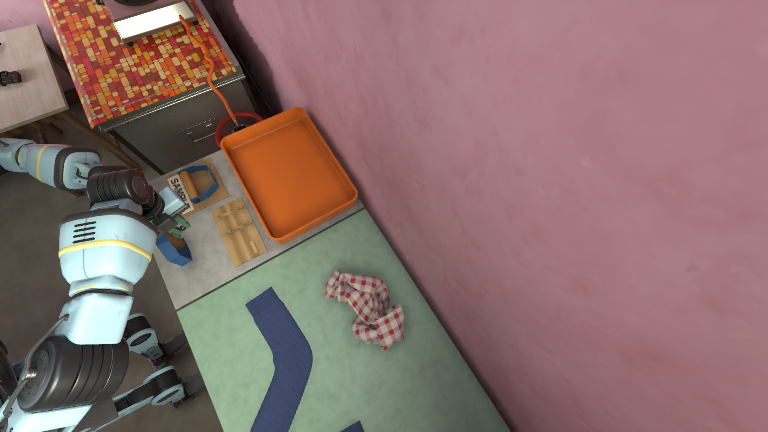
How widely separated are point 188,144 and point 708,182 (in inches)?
67.35

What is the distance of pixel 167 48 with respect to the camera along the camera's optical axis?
1.263 metres

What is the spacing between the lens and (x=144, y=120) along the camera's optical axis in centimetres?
124.3

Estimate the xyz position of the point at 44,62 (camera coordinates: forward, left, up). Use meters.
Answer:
(1.411, 1.530, 0.692)

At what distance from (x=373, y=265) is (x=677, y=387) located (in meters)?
0.713

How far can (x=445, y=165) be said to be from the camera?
45.2 centimetres

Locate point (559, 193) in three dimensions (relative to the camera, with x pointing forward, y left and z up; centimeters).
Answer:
(29.4, -16.5, 2.1)

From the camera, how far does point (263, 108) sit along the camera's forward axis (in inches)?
81.74

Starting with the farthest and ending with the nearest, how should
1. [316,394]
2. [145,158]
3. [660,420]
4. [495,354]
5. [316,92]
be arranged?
[145,158] → [316,92] → [316,394] → [495,354] → [660,420]

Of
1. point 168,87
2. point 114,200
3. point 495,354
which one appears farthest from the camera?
point 168,87

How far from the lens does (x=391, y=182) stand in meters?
0.693

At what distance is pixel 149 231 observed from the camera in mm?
564

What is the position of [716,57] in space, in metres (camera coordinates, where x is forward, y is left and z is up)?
(0.160, -0.170, 0.081)

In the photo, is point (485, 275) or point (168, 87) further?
point (168, 87)

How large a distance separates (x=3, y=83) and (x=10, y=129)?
9.10 inches

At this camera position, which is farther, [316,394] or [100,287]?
[316,394]

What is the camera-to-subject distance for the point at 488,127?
1.095 ft

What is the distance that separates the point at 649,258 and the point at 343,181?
859 mm

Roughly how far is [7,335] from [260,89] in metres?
1.786

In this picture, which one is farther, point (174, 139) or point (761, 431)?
point (174, 139)

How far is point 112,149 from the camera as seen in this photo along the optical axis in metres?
1.642

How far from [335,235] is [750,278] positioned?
2.794ft

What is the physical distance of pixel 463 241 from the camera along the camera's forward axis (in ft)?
1.716
